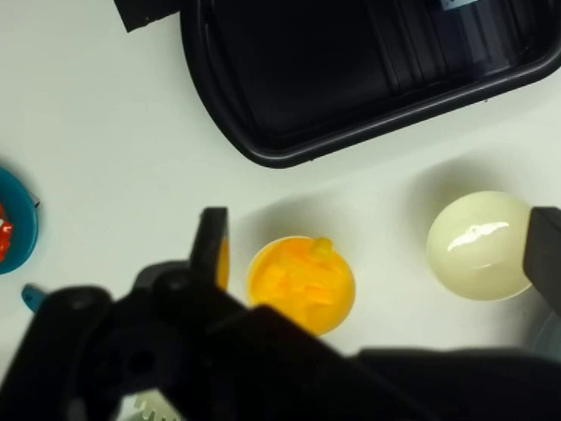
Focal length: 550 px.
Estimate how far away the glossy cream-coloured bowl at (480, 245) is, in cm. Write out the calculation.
Real size ≈ 8.0 cm
Edge pixels: (478, 191), (478, 300)
Size in the image = 300 − 191 = 109 px
Distance from the camera = focal length × real size ÷ size in the image = 550 × 8.0 ÷ 109 = 40.4 cm
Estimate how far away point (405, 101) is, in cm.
38.0
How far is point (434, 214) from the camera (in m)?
0.417
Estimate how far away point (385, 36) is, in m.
0.388
